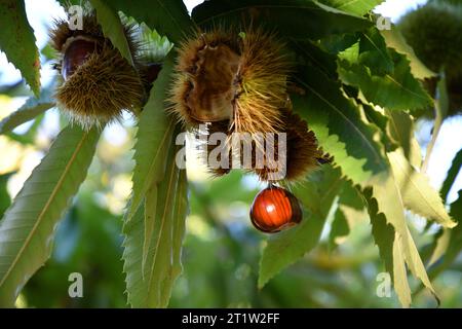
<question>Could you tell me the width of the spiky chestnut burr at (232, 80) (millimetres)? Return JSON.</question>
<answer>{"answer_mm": 61}</answer>
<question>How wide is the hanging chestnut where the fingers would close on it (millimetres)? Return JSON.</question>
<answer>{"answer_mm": 27}</answer>
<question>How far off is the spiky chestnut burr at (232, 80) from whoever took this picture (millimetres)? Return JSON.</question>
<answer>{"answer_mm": 590}</answer>
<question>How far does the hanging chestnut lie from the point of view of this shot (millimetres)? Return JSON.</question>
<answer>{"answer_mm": 649}</answer>
